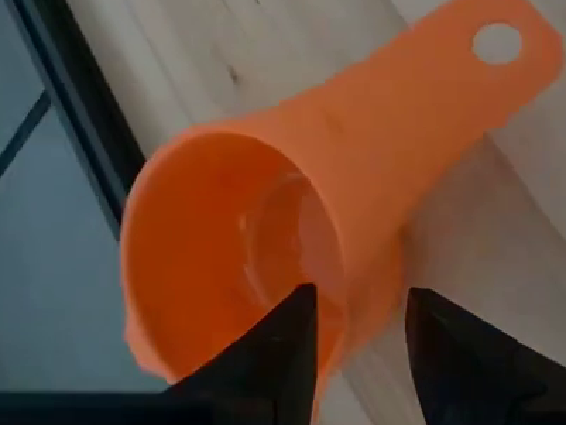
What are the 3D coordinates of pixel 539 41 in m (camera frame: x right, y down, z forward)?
(0.070, -0.047, 0.119)

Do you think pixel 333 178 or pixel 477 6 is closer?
pixel 333 178

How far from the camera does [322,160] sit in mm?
101

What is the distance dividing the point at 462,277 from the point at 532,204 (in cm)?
3.2

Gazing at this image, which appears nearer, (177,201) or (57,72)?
(177,201)

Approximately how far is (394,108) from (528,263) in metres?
0.065

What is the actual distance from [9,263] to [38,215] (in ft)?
1.077

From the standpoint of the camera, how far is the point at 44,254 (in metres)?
1.875

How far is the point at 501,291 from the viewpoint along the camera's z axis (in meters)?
0.136

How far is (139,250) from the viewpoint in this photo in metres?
0.147

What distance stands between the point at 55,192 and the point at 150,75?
5.789 feet

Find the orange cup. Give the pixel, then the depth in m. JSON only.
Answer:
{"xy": [295, 225], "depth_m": 0.165}

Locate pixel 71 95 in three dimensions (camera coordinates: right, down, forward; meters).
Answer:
(-0.101, -0.056, 0.232)

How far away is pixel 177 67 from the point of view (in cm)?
21.1

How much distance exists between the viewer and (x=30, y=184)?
188.9cm

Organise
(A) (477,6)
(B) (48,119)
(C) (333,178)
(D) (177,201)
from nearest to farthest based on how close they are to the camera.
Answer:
(C) (333,178) < (A) (477,6) < (D) (177,201) < (B) (48,119)

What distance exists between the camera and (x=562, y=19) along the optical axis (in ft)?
0.402

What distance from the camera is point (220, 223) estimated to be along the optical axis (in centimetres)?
16.0
